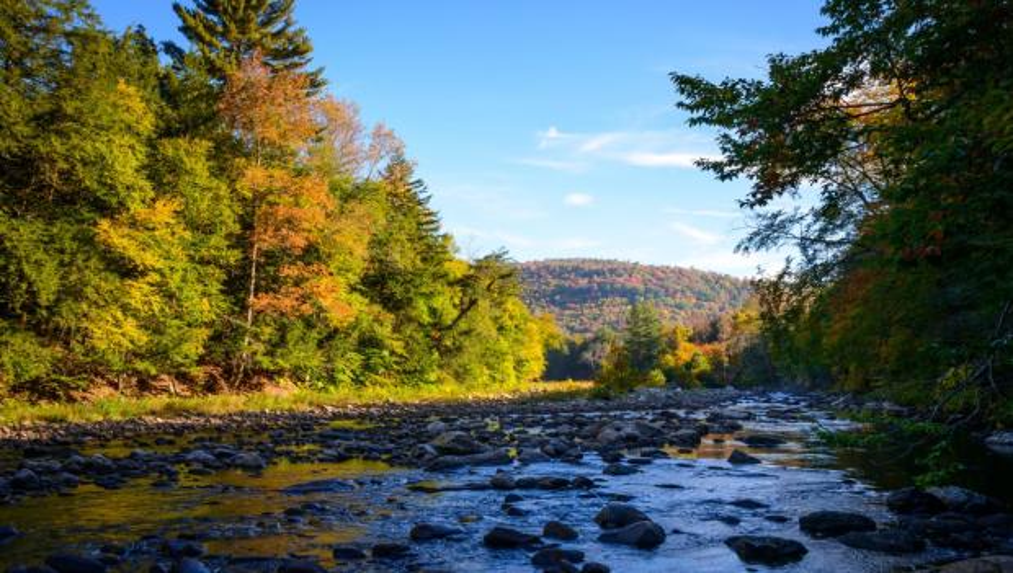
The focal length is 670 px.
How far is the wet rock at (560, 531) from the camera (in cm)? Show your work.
Opposite edges: (542, 527), (578, 533)
Physical size ≈ 38.3 cm
Size in the image = √((578 − 542)² + (533 − 527)²) = 36 px
Distance = focal length × physical size / size in the image = 670 × 38.3 / 36 = 712.8 cm
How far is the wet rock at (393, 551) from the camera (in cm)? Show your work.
Opposite edges: (370, 549), (410, 549)
Physical size ≈ 37.0 cm
Size in the image = 410 − 370 = 40 px
Distance = focal length × physical size / size in the image = 670 × 37.0 / 40 = 619.8 cm
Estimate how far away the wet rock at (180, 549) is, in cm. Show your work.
Opposite edges: (161, 548), (205, 548)
Physical size ≈ 38.4 cm
Size in the image = 205 − 161 = 44 px
Distance = focal length × physical size / size in the image = 670 × 38.4 / 44 = 584.7 cm
